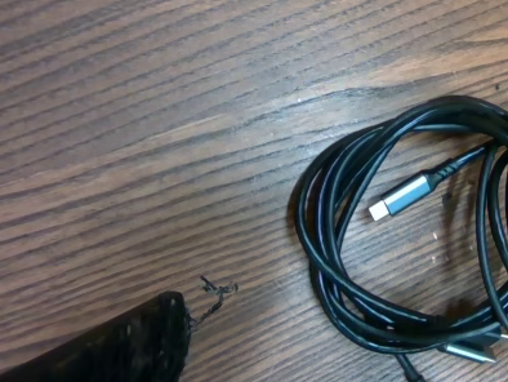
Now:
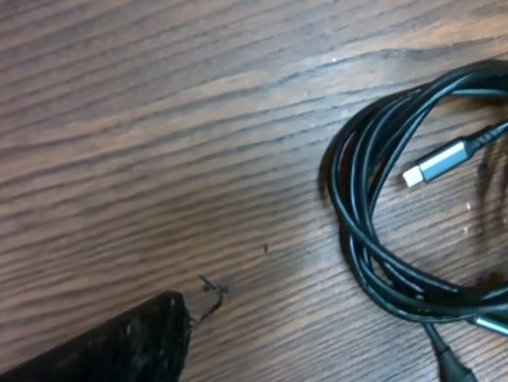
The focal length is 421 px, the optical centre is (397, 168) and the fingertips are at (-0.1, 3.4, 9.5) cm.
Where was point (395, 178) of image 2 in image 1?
[362, 212]
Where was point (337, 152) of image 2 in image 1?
[303, 191]
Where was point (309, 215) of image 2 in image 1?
[278, 252]
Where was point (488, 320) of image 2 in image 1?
[458, 347]
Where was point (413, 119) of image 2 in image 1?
[376, 156]
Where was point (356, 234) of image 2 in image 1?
[325, 270]
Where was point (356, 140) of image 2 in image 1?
[322, 178]
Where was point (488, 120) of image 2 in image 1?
[450, 152]
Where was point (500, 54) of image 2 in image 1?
[460, 88]
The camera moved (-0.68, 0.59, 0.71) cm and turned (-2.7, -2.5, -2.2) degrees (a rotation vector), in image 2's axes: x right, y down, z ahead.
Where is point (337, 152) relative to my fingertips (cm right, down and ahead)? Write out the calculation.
In image 1: (303, 191)
Lens distortion: small
Corrected for the turn = (303, 191) rotated by (2.7, 2.5, 2.2) degrees = (322, 168)
Parallax in y = 168 − 152 = 16 px
Pixels from centre = 168 − 168 = 0 px
Depth = (focal length × move down − pixels from centre × move ahead) ÷ parallax = (421 × 0.59 − 0 × 0.71) ÷ 16 = (248.39 − 0) ÷ 16 = 248.39 ÷ 16 = 15.5 cm
Right of the camera = (x − centre x) × depth ÷ focal length = (337 − 397) × 15.5 ÷ 421 = -2.2 cm
Down from the camera = (y − centre y) × depth ÷ focal length = (152 − 168) × 15.5 ÷ 421 = -0.6 cm
From the fingertips = (right, down, depth) − fingertips = (-2.2, -0.6, 15.5) − (-0.1, 3.4, 9.5) = (-2.1, -4.0, 6.0) cm
Between the fingers? no
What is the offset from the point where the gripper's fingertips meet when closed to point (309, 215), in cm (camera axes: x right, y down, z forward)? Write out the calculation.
In image 1: (278, 252)
Lens distortion: small
Corrected for the turn = (278, 252) rotated by (2.7, 2.5, 2.2) degrees = (296, 227)
Parallax in x = 296 − 309 = -13 px
Pixels from centre = 296 − 397 = -101 px
Depth = (focal length × move right − pixels from centre × move ahead) ÷ parallax = (421 × (-0.68) − (-101) × 0.71) ÷ (-13) = (-286.28 − (-71.71)) ÷ (-13) = -214.57 ÷ (-13) = 16.5 cm
Right of the camera = (x − centre x) × depth ÷ focal length = (309 − 397) × 16.5 ÷ 421 = -3.4 cm
Down from the camera = (y − centre y) × depth ÷ focal length = (215 − 168) × 16.5 ÷ 421 = 1.8 cm
From the fingertips = (right, down, depth) − fingertips = (-3.4, 1.8, 16.5) − (-0.1, 3.4, 9.5) = (-3.3, -1.6, 7.0) cm
Between the fingers? no
